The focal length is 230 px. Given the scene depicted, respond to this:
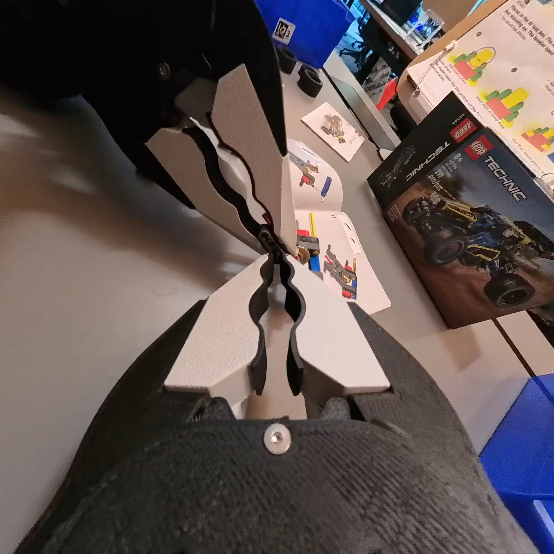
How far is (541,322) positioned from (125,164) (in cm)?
208.8

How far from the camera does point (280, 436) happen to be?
52 millimetres

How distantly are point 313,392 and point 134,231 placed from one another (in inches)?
6.40

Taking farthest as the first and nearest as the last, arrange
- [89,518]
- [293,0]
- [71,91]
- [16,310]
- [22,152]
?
1. [293,0]
2. [71,91]
3. [22,152]
4. [16,310]
5. [89,518]

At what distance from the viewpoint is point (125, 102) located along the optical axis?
0.112 m

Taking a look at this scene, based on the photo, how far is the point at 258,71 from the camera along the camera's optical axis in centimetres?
10.1

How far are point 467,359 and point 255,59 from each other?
0.370m

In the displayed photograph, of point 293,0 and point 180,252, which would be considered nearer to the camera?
point 180,252

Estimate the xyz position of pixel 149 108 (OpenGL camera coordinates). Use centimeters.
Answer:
(-6.2, 8.2, -11.4)

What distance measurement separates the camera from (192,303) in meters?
0.162

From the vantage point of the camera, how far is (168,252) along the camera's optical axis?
171 millimetres

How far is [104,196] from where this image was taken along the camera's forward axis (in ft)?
0.547

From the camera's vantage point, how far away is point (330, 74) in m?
0.579

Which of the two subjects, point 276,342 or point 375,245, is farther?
point 375,245

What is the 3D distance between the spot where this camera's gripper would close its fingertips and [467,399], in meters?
0.276

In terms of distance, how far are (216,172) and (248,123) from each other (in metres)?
0.035

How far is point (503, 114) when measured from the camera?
0.331 metres

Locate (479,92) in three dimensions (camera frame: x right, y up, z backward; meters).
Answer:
(0.303, 0.275, -0.347)

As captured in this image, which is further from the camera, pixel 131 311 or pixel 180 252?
pixel 180 252

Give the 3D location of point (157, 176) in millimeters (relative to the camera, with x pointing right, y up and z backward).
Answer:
(-68, 57, -132)

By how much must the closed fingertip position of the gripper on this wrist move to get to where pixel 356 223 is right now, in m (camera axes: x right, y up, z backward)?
(0.107, 0.057, -0.161)

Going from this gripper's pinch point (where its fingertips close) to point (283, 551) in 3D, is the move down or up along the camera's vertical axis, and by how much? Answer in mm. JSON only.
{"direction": "down", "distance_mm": 58}

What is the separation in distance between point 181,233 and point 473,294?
1.067 feet

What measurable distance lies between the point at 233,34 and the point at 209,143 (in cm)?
4.7

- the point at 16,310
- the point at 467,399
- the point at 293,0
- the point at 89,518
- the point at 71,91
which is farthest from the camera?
the point at 293,0

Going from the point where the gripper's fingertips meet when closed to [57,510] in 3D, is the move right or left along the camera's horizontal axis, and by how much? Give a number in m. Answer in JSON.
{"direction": "left", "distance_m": 0.041}

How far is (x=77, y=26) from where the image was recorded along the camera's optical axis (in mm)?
97
